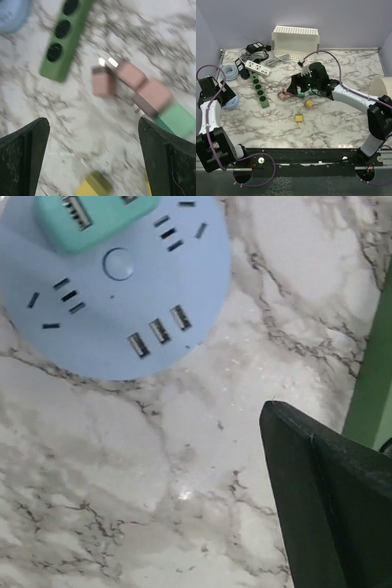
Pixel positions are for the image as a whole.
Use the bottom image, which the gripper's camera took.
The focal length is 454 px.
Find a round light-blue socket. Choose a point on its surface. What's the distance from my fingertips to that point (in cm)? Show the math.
Where the fingertips would meet: pixel (130, 412), depth ≈ 14.9 cm
Round light-blue socket: pixel (118, 298), depth ≈ 20.8 cm
Forward = object depth - fingertip depth = 20.8 - 14.9 = 5.9 cm
Right of the fingertips ≈ -0.8 cm
Down from the fingertips ≈ -4.4 cm
Distance = sqrt(forward^2 + right^2 + down^2) = sqrt(5.9^2 + (-0.8)^2 + (-4.4)^2) = 7.4 cm
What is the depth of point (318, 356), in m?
0.272
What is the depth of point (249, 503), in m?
0.282
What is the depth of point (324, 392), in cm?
27.9
